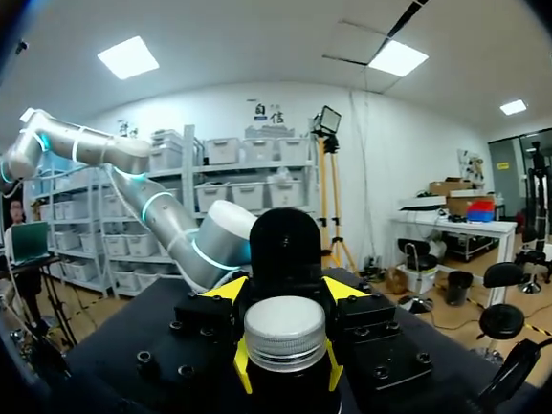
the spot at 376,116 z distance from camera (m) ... 2.33
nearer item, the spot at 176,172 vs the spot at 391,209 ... spot at 176,172
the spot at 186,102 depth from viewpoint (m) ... 2.13
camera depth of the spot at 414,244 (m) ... 1.21
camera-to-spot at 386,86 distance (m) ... 2.14
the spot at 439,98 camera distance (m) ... 2.08
